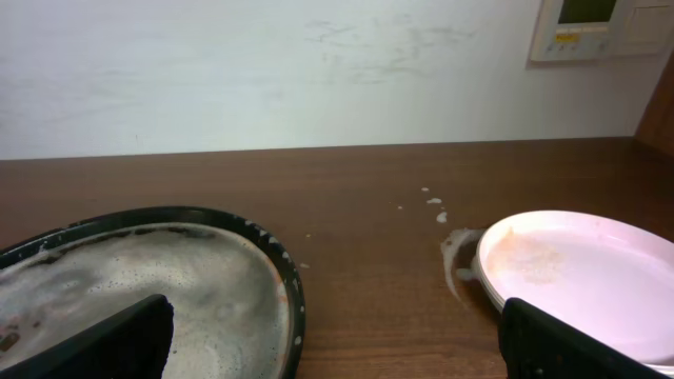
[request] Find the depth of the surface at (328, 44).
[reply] 54 centimetres
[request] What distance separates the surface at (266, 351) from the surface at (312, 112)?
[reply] 42 centimetres
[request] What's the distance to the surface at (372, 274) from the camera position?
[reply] 35 centimetres
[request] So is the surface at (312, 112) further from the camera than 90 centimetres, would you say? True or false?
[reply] false
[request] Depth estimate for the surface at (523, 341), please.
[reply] 8 centimetres
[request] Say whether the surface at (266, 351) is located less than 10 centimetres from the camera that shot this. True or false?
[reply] false
